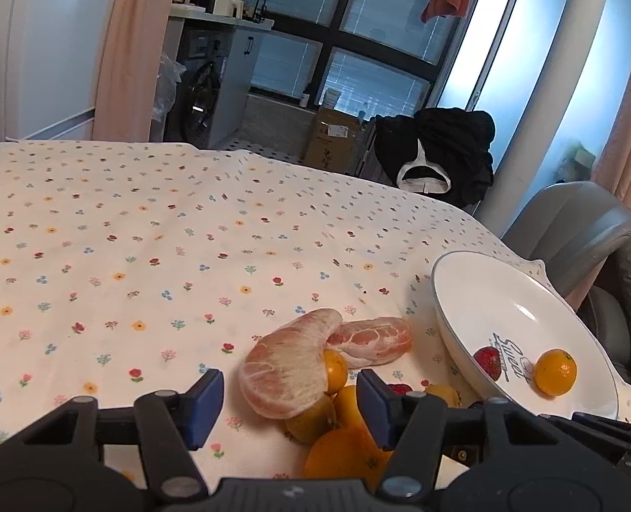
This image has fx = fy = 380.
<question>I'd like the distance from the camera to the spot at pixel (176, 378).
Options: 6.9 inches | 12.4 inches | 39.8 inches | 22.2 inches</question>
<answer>6.9 inches</answer>
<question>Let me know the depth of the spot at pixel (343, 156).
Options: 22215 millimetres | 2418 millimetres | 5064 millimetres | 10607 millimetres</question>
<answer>2418 millimetres</answer>
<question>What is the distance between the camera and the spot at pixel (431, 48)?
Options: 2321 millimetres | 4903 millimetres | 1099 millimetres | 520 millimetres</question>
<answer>2321 millimetres</answer>
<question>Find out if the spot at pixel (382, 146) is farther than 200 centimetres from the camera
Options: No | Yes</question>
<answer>No</answer>
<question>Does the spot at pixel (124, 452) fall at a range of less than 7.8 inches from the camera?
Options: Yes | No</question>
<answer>Yes</answer>
